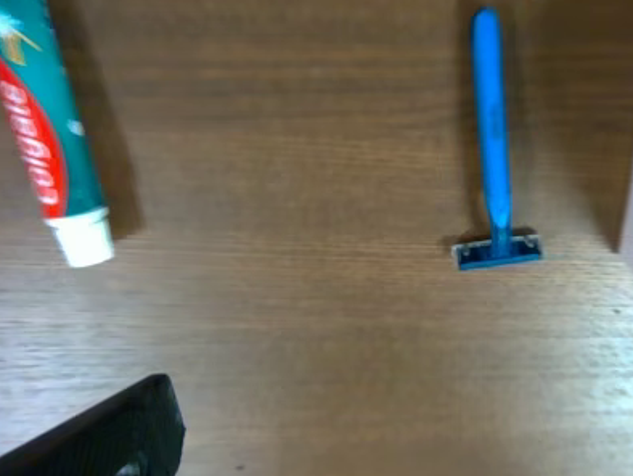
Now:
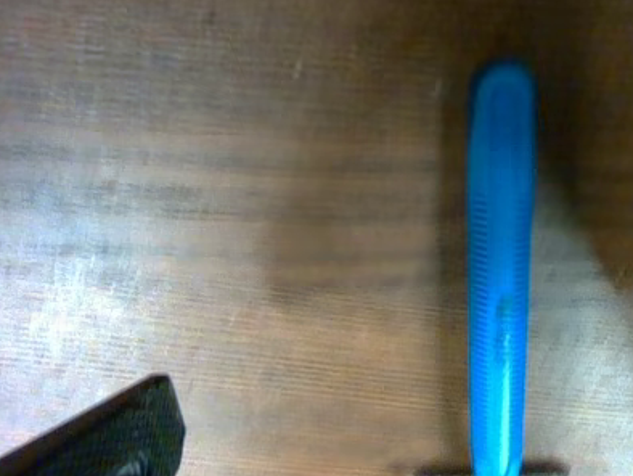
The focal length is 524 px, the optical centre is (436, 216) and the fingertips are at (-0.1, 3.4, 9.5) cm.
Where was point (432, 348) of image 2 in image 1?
[459, 159]
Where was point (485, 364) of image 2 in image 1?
[487, 141]
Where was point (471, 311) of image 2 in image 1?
[479, 119]
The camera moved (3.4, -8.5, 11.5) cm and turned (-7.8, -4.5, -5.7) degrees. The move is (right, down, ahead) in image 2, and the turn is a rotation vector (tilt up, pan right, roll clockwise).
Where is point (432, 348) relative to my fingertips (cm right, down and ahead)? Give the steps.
Same point in image 1: (459, 159)
Lens distortion: small
With the camera's turn undone = (459, 159) rotated by (7.8, 4.5, 5.7) degrees = (511, 89)
Disparity in y = 89 − 348 = -259 px
Pixels from centre = 89 − 216 = -127 px
Depth = (focal length × move down − pixels from centre × move ahead) ÷ disparity = (524 × (-8.5) − (-127) × 11.5) ÷ (-259) = (-4454 − (-1460.5)) ÷ (-259) = -2993.5 ÷ (-259) = 11.6 cm
Right of the camera = (x − centre x) × depth ÷ focal length = (432 − 436) × 11.6 ÷ 524 = -0.1 cm
Down from the camera = (y − centre y) × depth ÷ focal length = (348 − 216) × 11.6 ÷ 524 = 2.9 cm
Offset = (right, down, depth) − fingertips = (-0.1, 2.9, 11.6) − (-0.1, 3.4, 9.5) = (0.0, -0.5, 2.1) cm
If I closed now, would that point be between the fingertips? no
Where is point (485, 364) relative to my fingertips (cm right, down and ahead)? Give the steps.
Same point in image 1: (487, 141)
Lens distortion: small
With the camera's turn undone = (487, 141) rotated by (7.8, 4.5, 5.7) degrees = (542, 73)
Disparity in y = 73 − 364 = -291 px
Pixels from centre = 73 − 216 = -143 px
Depth = (focal length × move down − pixels from centre × move ahead) ÷ disparity = (524 × (-8.5) − (-143) × 11.5) ÷ (-291) = (-4454 − (-1644.5)) ÷ (-291) = -2809.5 ÷ (-291) = 9.7 cm
Right of the camera = (x − centre x) × depth ÷ focal length = (485 − 436) × 9.7 ÷ 524 = 0.9 cm
Down from the camera = (y − centre y) × depth ÷ focal length = (364 − 216) × 9.7 ÷ 524 = 2.7 cm
Offset = (right, down, depth) − fingertips = (0.9, 2.7, 9.7) − (-0.1, 3.4, 9.5) = (1.0, -0.7, 0.2) cm
If I closed now, would that point be between the fingertips? yes
